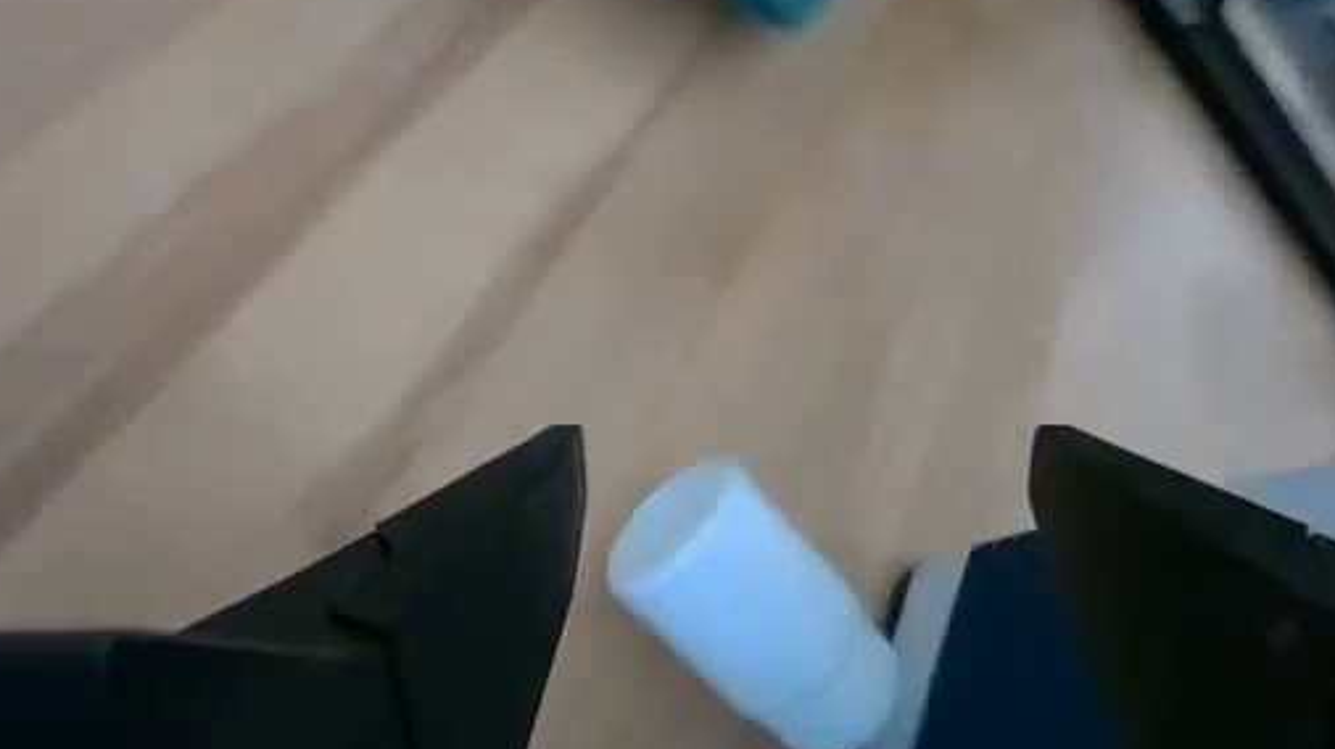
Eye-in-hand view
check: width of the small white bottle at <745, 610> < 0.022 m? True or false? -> False
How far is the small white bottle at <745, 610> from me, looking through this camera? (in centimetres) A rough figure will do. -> 19 cm
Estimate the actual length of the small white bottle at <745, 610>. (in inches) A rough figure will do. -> 3 in
